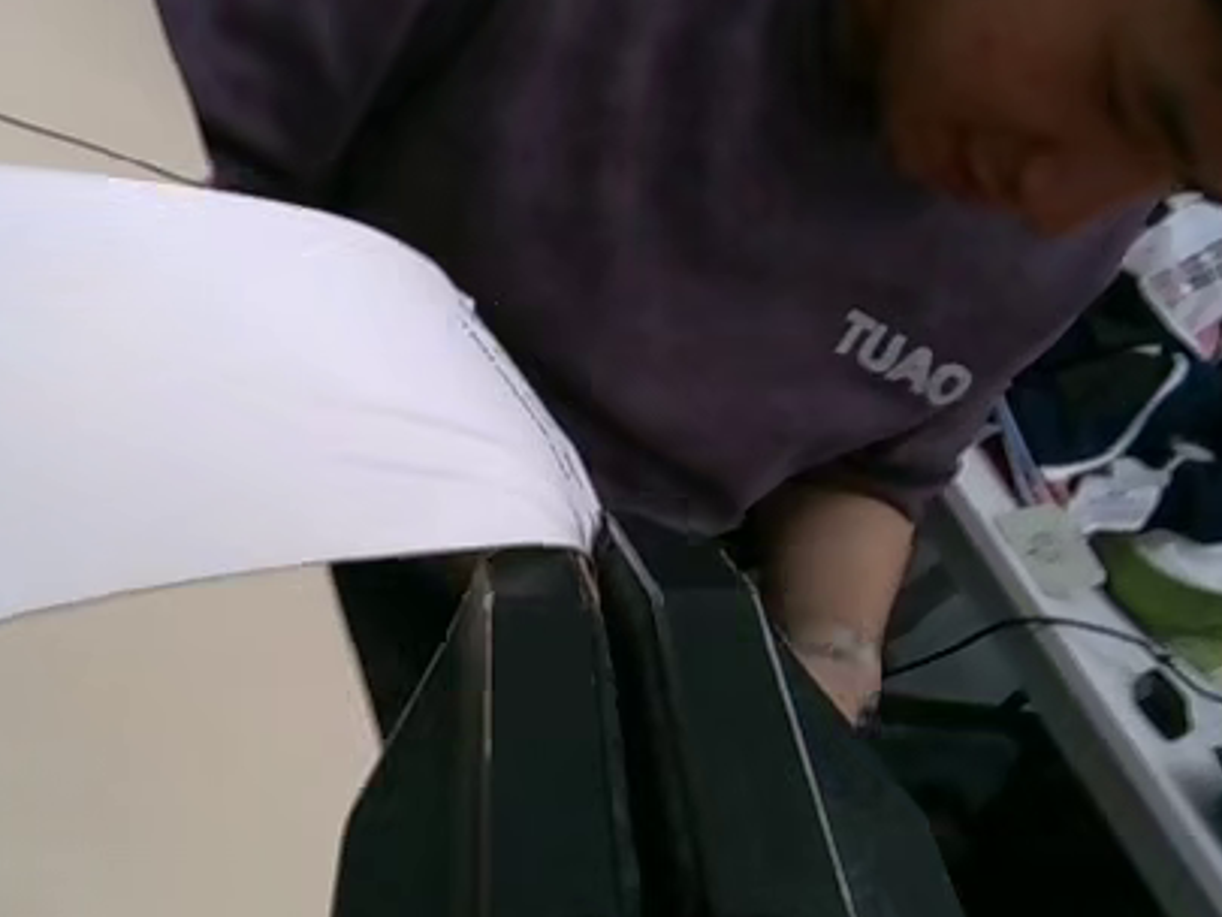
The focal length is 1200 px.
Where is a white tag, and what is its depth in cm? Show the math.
Pixel: (1042, 535)
Edge pixels: (1024, 510), (1085, 593)
Size in pixels = √((1085 − 1024)² + (593 − 510)²) = 103 px
Real size ≈ 9.1 cm
Distance = focal length × real size / size in pixels = 1200 × 9.1 / 103 = 106.0 cm
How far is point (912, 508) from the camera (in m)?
0.738
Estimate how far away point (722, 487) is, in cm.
64.8
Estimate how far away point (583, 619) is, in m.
0.075
